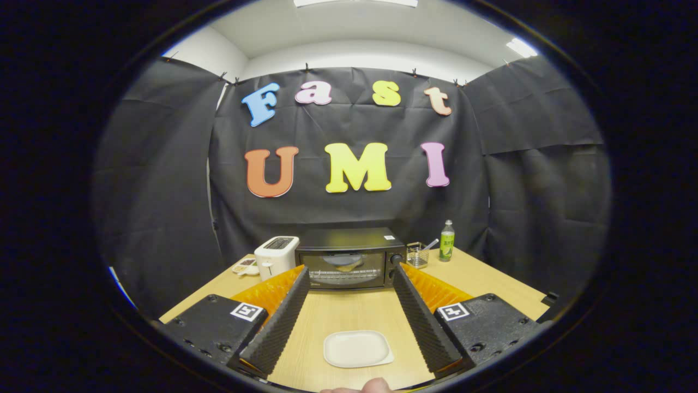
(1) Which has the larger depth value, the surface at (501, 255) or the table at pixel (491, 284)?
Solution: the surface at (501, 255)
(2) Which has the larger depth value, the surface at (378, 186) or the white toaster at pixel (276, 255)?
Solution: the surface at (378, 186)
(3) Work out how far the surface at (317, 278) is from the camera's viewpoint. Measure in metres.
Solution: 0.515 metres
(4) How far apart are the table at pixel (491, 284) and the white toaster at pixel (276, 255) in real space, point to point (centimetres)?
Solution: 73.4 centimetres
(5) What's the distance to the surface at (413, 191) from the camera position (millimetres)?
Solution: 944 millimetres
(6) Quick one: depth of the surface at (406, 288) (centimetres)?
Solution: 11.0 centimetres
